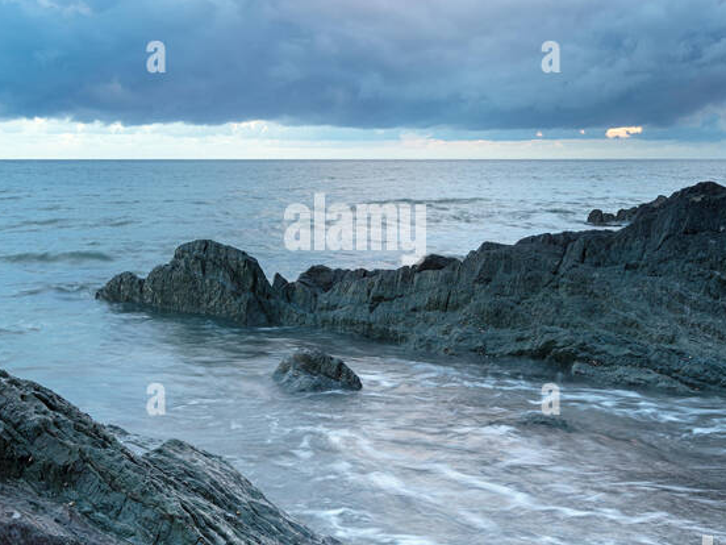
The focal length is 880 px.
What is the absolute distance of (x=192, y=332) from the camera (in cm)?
1966

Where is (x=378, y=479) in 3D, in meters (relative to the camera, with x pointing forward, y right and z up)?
(10.82, 0.19, -2.55)

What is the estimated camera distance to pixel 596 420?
43.2 feet

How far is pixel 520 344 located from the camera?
1689 centimetres

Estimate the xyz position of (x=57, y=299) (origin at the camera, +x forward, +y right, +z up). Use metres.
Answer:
(24.32, -8.44, -0.77)

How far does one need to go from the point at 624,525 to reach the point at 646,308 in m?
7.85

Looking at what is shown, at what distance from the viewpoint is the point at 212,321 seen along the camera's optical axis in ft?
67.7

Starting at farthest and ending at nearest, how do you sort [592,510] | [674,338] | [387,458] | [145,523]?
1. [674,338]
2. [387,458]
3. [592,510]
4. [145,523]

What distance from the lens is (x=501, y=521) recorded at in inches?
370

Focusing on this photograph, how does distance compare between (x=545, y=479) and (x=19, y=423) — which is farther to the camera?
(x=545, y=479)

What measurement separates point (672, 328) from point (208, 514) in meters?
11.2

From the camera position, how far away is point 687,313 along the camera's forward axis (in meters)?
16.1

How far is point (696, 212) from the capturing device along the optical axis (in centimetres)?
1732

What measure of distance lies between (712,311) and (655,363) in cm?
168

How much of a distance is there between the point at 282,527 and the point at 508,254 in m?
11.2

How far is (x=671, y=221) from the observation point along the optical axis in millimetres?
17470

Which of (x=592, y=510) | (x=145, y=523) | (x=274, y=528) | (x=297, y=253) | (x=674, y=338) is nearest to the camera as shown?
(x=145, y=523)

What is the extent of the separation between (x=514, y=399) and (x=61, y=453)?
9066mm

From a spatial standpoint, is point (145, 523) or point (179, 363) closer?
point (145, 523)

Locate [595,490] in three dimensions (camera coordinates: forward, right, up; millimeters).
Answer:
(10341, 2720, -2560)

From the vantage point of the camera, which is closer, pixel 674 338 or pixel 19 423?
pixel 19 423

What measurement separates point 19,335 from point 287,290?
20.2 ft

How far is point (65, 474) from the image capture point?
21.9 feet
